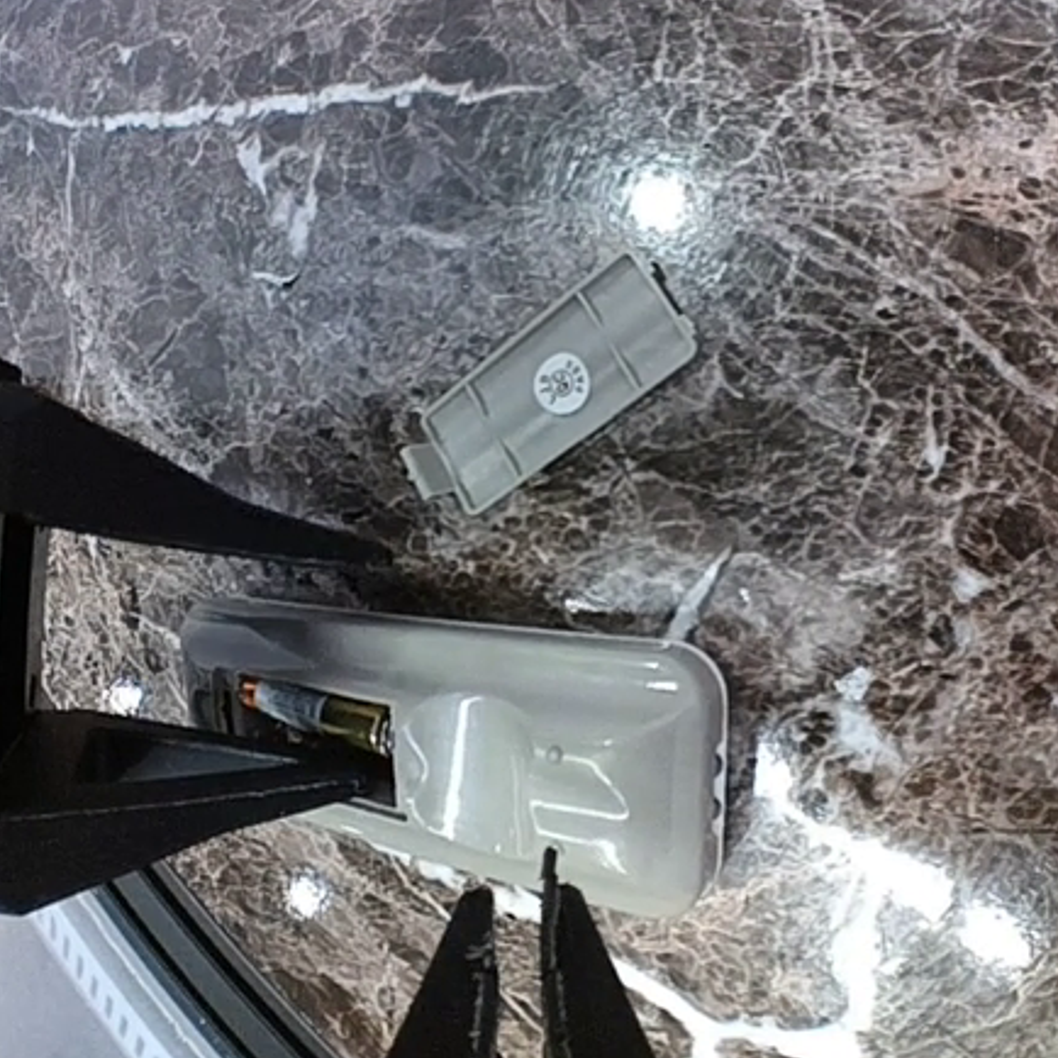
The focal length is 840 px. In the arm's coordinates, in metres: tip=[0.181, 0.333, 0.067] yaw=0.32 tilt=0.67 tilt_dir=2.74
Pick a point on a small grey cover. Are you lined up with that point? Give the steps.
Small grey cover: at (613, 337)
Spot straight below the gripper: (642, 817)
Error right in the image ≈ -0.014 m
Error up in the image ≈ 0.078 m
Image right, in the arm's axes = (cos(yaw), sin(yaw)) = (cos(0.32), sin(0.32)) = (0.949, 0.315)
Image up, in the arm's axes = (-sin(yaw), cos(yaw)) = (-0.315, 0.949)
Move = error right × image right + error up × image up = -0.014 × (0.949, 0.315) + 0.078 × (-0.315, 0.949) = (-0.038, 0.070) m
New position = tip + move = (0.181, 0.333) + (-0.038, 0.070) = (0.143, 0.403) m
Distance to move = √((-0.038)² + 0.070²) = 0.080 m
Lined up (within 0.02 m)? 0.080 ≥ 0.02, so no
